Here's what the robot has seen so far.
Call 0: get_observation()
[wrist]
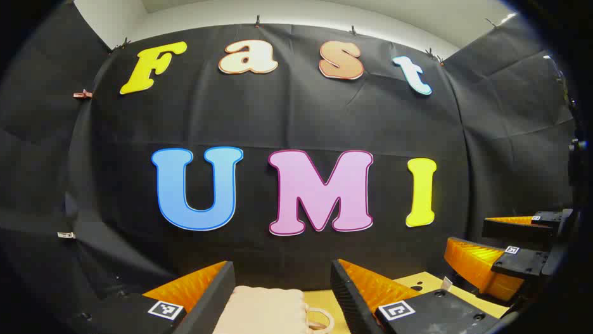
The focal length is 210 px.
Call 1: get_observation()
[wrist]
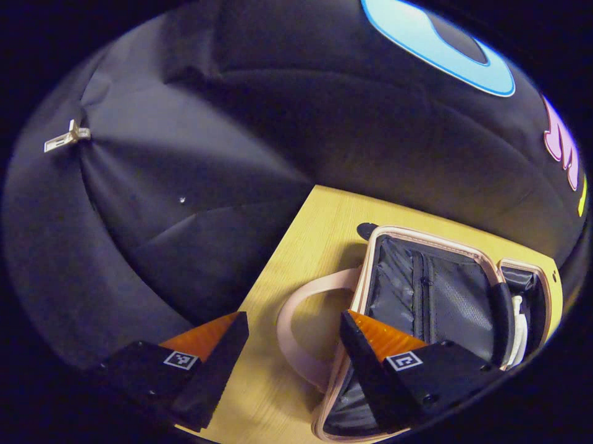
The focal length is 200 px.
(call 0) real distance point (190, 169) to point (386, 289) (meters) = 0.679
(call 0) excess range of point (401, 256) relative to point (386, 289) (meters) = 0.602
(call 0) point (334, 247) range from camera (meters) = 0.659
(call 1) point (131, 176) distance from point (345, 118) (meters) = 0.400
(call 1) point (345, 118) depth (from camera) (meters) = 0.258
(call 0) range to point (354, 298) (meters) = 0.080
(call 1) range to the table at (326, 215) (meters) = 0.368
